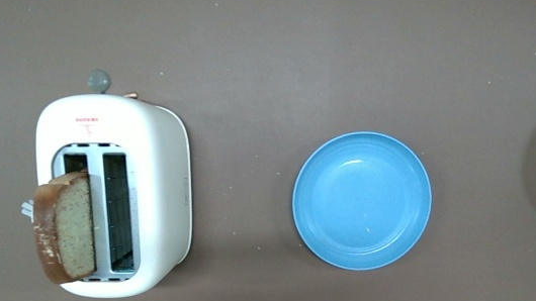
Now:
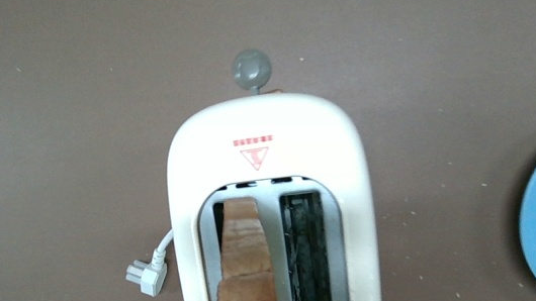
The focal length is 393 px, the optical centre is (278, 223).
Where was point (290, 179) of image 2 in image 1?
[109, 145]
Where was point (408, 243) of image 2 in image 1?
[226, 208]
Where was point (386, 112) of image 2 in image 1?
[216, 117]
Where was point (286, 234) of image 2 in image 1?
[106, 178]
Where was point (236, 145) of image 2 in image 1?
[76, 121]
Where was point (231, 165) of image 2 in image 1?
[73, 132]
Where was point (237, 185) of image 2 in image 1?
[77, 144]
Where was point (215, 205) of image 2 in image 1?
[64, 155]
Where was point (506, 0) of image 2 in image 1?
[296, 54]
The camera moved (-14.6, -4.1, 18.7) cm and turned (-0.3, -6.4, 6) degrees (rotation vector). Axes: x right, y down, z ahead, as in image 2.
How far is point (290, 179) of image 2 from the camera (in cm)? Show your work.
In image 1: (109, 145)
Lens distortion: small
Without the rotation = (109, 145) rotated by (0.3, 6.4, -6) degrees = (152, 161)
Shift in x = 152 − 290 = -138 px
Pixels from centre = 152 − 278 = -126 px
Depth = (focal length × move right − pixels from centre × move ahead) / shift = (393 × (-14.6) − (-126) × 18.7) / (-138) = (-5737.8 − (-2356.2)) / (-138) = -3381.6 / (-138) = 24.5 cm
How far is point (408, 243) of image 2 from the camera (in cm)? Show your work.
In image 1: (226, 208)
Lens distortion: small
Without the rotation = (226, 208) rotated by (0.3, 6.4, -6) degrees = (269, 209)
Shift in x = 269 − 408 = -139 px
Pixels from centre = 269 − 278 = -9 px
Depth = (focal length × move right − pixels from centre × move ahead) / shift = (393 × (-14.6) − (-9) × 18.7) / (-139) = (-5737.8 − (-168.3)) / (-139) = -5569.5 / (-139) = 40.1 cm
